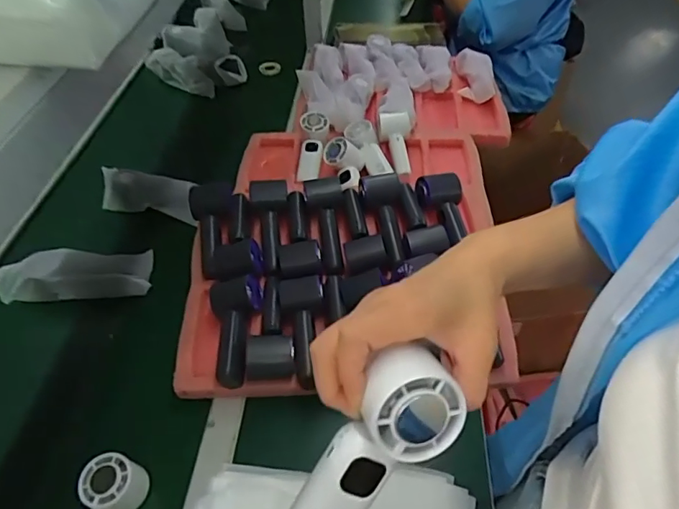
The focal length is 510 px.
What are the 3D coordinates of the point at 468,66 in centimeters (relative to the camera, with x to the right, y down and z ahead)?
(29.4, -42.7, 115.5)

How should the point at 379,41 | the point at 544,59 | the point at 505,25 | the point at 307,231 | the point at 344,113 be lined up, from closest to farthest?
the point at 307,231, the point at 344,113, the point at 379,41, the point at 505,25, the point at 544,59

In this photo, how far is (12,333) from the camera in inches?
29.52

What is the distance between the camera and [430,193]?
77.3cm

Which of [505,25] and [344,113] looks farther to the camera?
[505,25]

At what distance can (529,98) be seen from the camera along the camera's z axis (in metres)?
1.54

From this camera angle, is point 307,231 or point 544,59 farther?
point 544,59

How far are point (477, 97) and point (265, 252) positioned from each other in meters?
0.62

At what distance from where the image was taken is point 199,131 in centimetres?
122.0

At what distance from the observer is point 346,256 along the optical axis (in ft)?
2.34

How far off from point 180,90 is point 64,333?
0.62 metres

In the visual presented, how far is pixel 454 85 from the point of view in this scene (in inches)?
43.88

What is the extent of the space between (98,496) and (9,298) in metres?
0.37

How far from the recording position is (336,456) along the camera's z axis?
0.29 metres

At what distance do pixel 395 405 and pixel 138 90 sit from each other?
1047mm

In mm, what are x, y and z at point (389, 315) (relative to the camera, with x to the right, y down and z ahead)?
(28, 34, 283)

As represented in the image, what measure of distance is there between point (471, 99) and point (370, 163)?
1.150 feet

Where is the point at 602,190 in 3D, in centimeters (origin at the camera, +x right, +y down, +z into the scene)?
(17.4, -4.2, 33.4)

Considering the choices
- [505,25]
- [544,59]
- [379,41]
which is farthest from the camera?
[544,59]

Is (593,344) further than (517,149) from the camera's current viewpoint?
No

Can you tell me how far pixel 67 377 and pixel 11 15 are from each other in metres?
0.60

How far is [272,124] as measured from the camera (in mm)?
1270

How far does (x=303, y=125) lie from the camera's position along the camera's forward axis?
0.93 m
